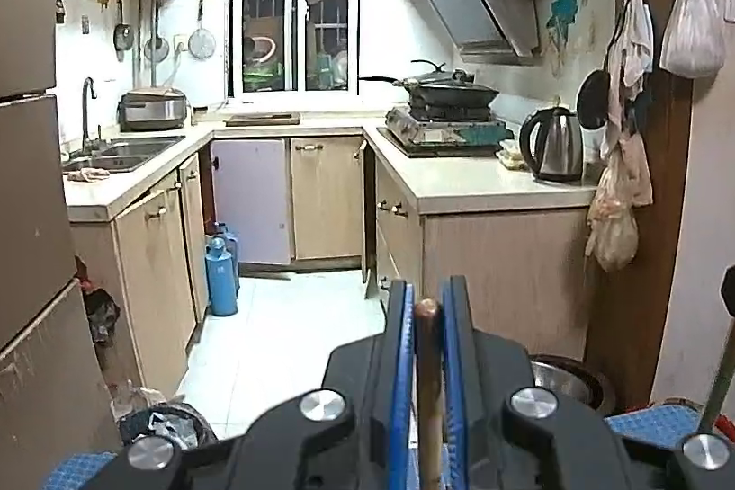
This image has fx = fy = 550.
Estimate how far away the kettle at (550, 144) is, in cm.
165.0
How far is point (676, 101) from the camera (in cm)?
119.2
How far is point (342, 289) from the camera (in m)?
2.72
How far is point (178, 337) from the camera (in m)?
1.77
